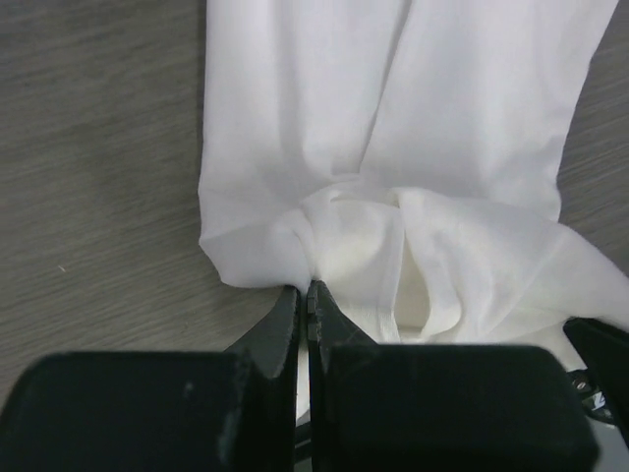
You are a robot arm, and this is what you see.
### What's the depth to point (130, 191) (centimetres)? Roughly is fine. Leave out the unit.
18

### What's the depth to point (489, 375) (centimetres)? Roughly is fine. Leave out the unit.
3

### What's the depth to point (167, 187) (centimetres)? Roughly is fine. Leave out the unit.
19

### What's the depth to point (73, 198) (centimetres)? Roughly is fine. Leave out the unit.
18

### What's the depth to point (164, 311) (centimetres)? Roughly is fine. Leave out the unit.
21

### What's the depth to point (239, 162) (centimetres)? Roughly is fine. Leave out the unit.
19

